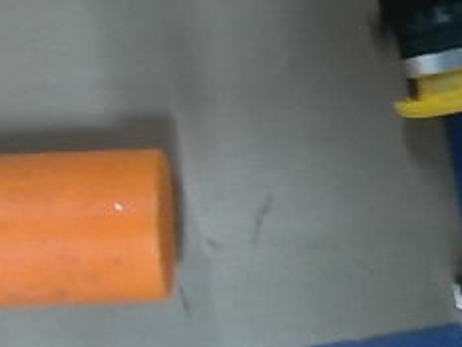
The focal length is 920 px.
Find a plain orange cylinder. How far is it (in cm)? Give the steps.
Position in the image: (68, 226)
Edges: (21, 156), (27, 303)
Apparent size = sqrt((27 - 21)**2 + (303 - 156)**2) = 147 px
Real size ~ 4.3 cm
Distance = focal length * real size / apparent size = 920 * 4.3 / 147 = 26.9 cm
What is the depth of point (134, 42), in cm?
29.6
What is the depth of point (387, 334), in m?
0.306
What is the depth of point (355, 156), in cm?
30.0
